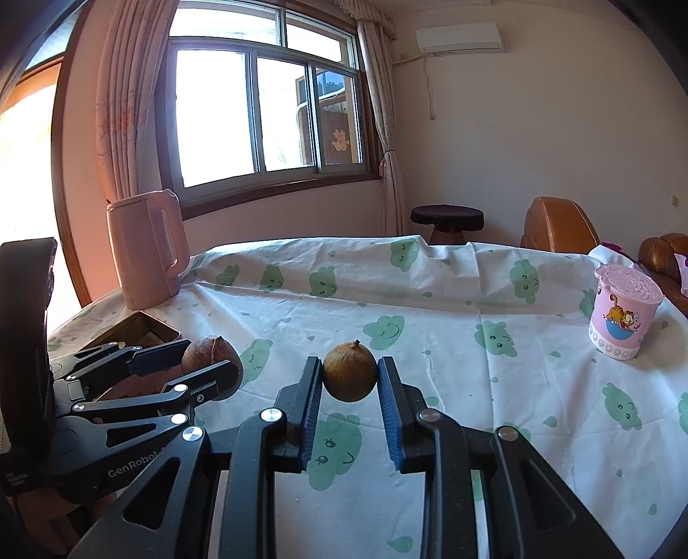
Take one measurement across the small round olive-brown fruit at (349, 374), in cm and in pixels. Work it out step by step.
Real size ~ 2.7 cm
Endpoints: (342, 343), (356, 400)
Size in pixels = sqrt((356 - 342)**2 + (400 - 343)**2) = 59 px
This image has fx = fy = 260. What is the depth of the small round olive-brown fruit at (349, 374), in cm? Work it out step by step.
Depth = focal length * real size / size in pixels = 260 * 2.7 / 59 = 11.9 cm
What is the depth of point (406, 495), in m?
0.126
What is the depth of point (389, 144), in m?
2.011
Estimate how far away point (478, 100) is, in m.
1.613
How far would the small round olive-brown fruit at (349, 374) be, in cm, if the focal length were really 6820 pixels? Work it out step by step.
Depth = focal length * real size / size in pixels = 6820 * 2.7 / 59 = 312.1 cm
